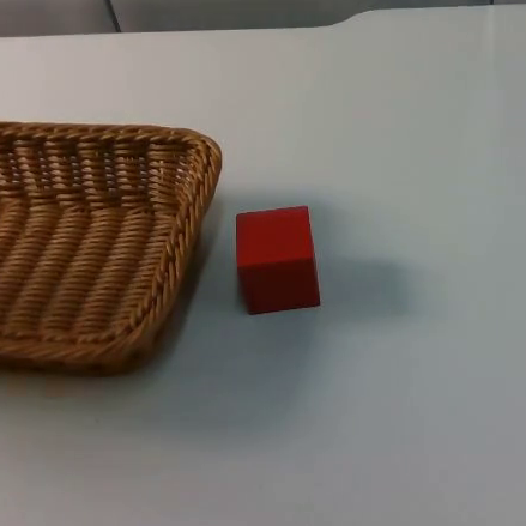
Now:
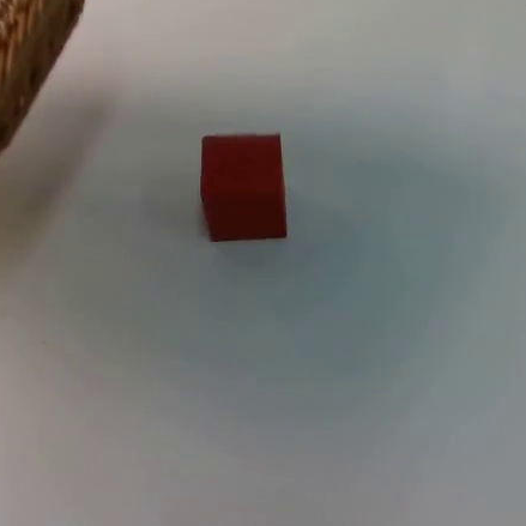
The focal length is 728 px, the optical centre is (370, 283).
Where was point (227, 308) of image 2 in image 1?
[267, 375]
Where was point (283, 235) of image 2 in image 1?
[317, 303]
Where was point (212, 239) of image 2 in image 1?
[250, 311]
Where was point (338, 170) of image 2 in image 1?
[365, 238]
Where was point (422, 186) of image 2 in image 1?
[446, 245]
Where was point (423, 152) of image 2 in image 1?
[445, 214]
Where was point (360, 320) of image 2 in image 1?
[397, 375]
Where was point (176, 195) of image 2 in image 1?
[214, 274]
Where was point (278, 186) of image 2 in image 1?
[308, 253]
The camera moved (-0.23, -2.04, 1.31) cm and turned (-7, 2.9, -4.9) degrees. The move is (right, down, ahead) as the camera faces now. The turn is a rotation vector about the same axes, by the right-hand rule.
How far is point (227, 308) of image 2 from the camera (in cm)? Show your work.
In image 1: (267, 375)
Lens distortion: small
Without the rotation = (267, 375) rotated by (7, -2.9, 4.9) degrees = (226, 275)
Disparity in y = 275 - 308 = -33 px
Pixels from centre = 275 - 283 = -8 px
Depth = (focal length · move down - pixels from centre · move ahead) / disparity = (728 · (-2.04) - (-8) · 1.31) / (-33) = (-1485.12 - (-10.48)) / (-33) = -1474.64 / (-33) = 44.7 cm
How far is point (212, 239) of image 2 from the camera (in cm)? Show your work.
In image 1: (250, 311)
Lens distortion: small
Without the rotation = (250, 311) rotated by (7, -2.9, 4.9) degrees = (213, 210)
Disparity in y = 210 - 239 = -29 px
Pixels from centre = 210 - 283 = -73 px
Depth = (focal length · move down - pixels from centre · move ahead) / disparity = (728 · (-2.04) - (-73) · 1.31) / (-29) = (-1485.12 - (-95.63)) / (-29) = -1389.49 / (-29) = 47.9 cm
